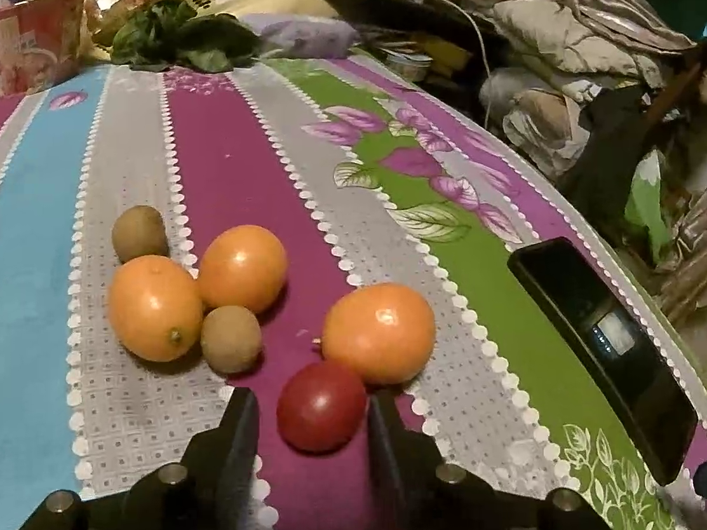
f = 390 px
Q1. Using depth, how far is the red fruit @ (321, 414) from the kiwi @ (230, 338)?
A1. Estimated: 1.5 inches.

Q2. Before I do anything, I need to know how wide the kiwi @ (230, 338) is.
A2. Around 0.8 inches, I'd say.

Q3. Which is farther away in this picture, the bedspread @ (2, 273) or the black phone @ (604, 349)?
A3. The black phone sits farther back.

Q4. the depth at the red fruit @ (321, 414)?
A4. Its depth is about 4.4 inches.

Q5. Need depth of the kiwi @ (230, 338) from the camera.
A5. It's 4.9 inches away.

